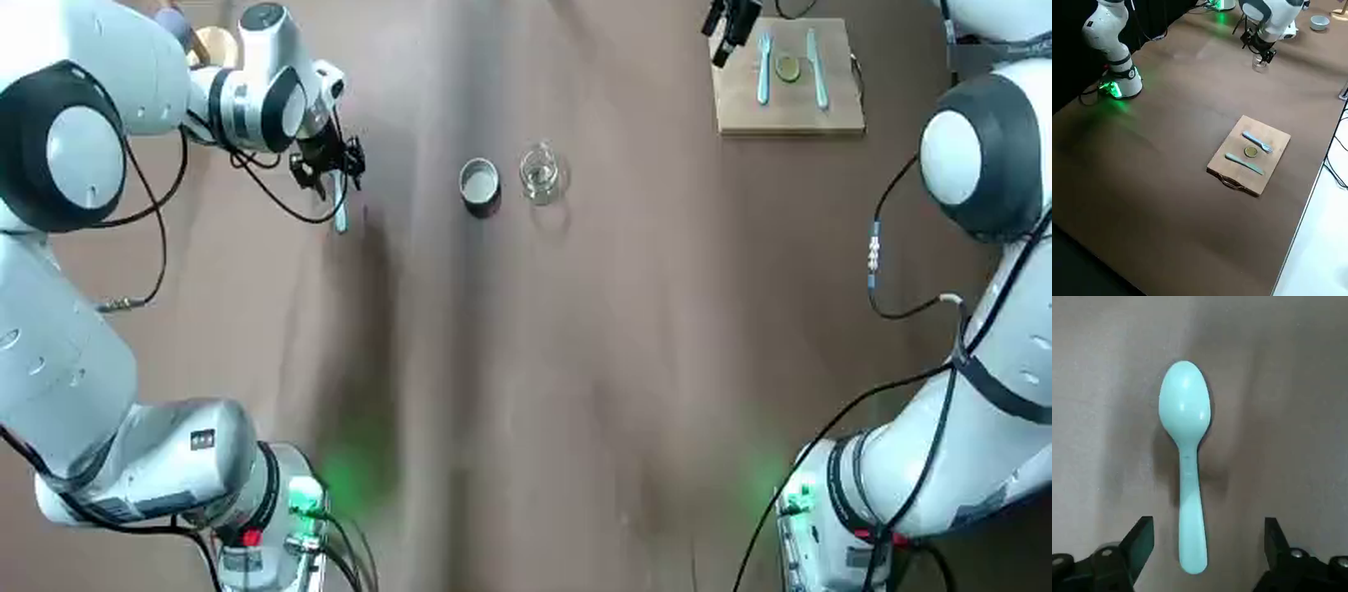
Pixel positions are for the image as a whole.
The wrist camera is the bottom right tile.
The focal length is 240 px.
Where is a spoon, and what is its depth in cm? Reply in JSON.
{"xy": [1186, 413], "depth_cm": 15.0}
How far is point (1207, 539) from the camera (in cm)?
18.7
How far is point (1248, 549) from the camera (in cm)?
18.9
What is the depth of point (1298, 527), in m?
0.183
